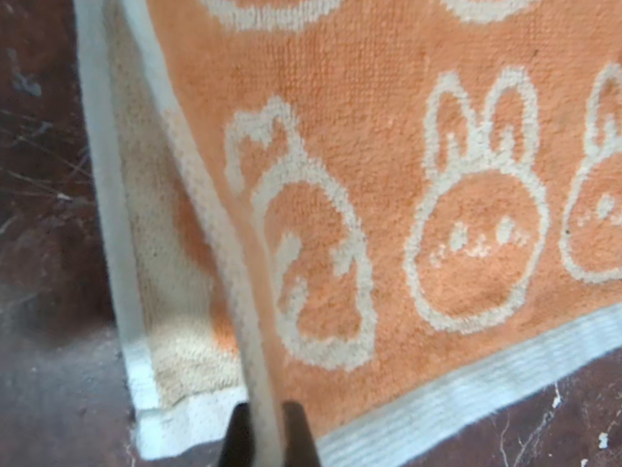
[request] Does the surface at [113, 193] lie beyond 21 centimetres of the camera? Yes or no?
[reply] no
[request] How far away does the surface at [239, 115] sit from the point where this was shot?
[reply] 10.5 centimetres.
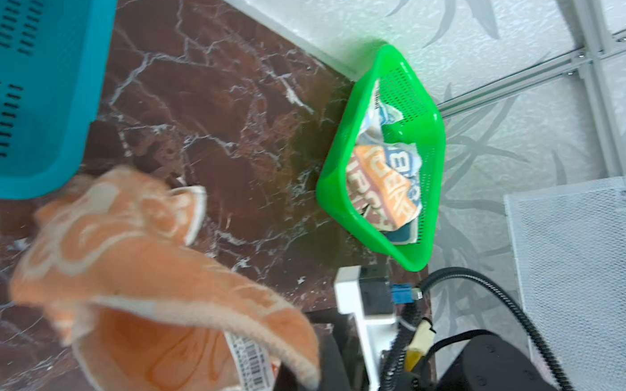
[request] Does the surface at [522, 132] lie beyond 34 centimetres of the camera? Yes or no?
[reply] yes
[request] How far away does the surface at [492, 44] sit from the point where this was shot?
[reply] 61.5 centimetres.
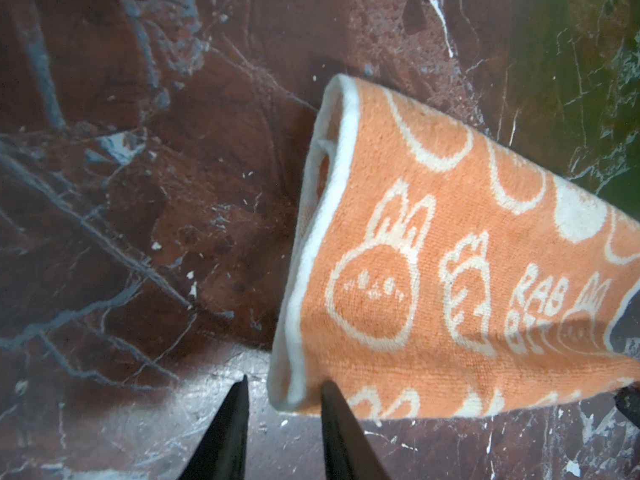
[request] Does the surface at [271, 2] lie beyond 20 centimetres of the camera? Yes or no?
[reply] no
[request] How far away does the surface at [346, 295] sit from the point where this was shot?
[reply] 11.3 centimetres.
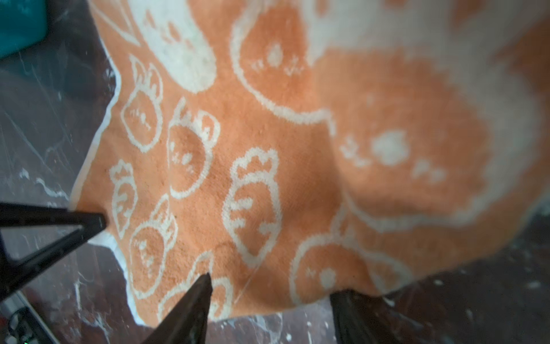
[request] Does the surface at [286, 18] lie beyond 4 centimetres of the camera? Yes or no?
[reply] yes
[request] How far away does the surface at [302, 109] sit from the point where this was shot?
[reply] 9.0 centimetres.
